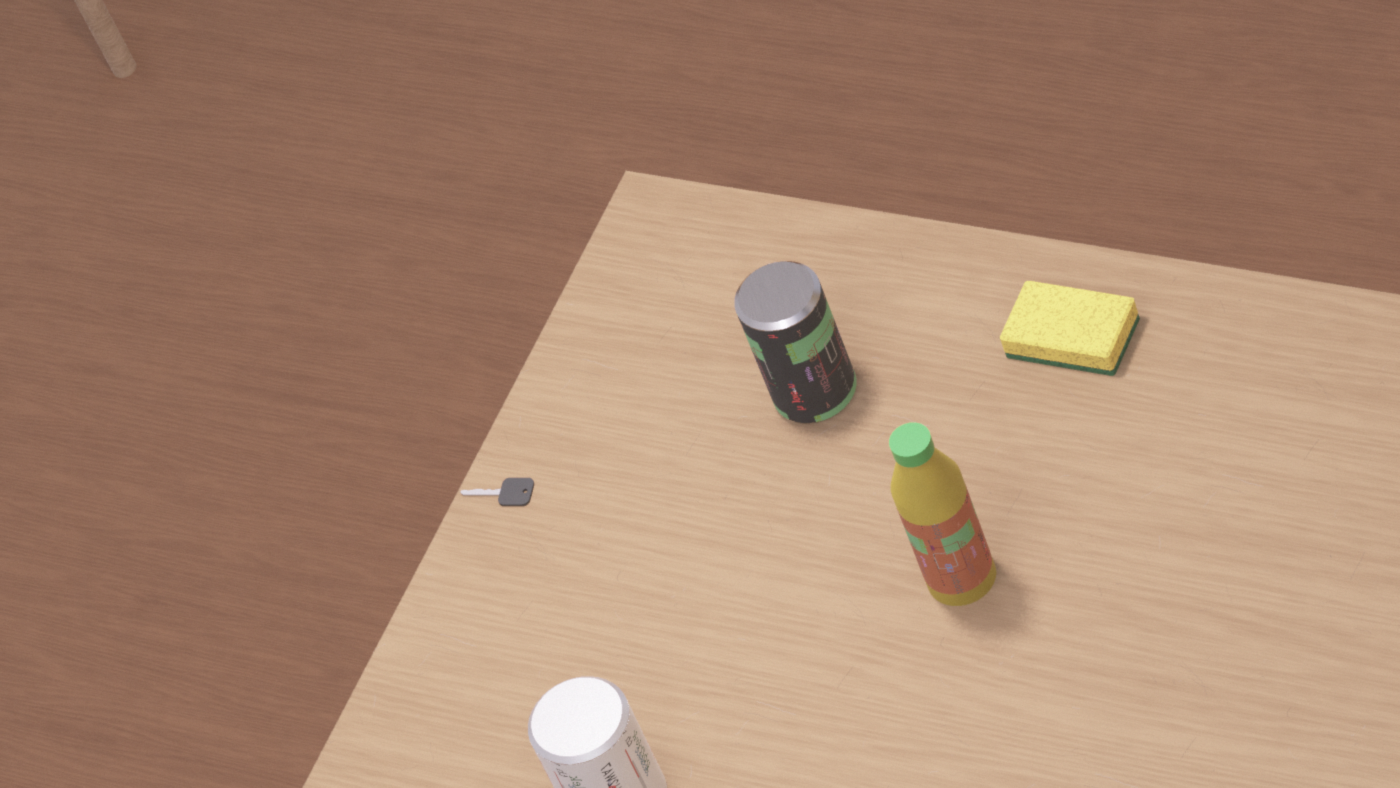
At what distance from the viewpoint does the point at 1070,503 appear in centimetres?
345.0

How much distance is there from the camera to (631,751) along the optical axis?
130.35 inches

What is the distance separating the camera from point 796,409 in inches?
139.56

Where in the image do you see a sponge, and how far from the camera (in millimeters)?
(1070, 328), 3518 millimeters

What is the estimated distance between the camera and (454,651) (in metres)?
3.516

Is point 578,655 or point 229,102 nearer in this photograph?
point 578,655

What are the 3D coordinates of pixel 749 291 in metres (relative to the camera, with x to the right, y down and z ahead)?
(0.037, -0.076, 3.495)

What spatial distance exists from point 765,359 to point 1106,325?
0.255 m

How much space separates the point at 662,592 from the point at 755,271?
0.248 meters

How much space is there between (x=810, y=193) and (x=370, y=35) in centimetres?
61.7

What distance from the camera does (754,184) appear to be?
16.444 feet

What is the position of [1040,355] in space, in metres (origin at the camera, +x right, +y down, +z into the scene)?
(0.255, -0.029, 3.527)

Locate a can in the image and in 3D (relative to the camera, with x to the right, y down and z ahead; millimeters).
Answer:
[591, 738], at (-76, 241, 3293)

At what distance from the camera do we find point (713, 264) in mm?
3687

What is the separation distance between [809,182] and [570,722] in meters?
1.759

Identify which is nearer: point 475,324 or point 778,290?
point 778,290

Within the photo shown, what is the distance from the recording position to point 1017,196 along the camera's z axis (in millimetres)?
4904

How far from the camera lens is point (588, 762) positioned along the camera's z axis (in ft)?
10.789
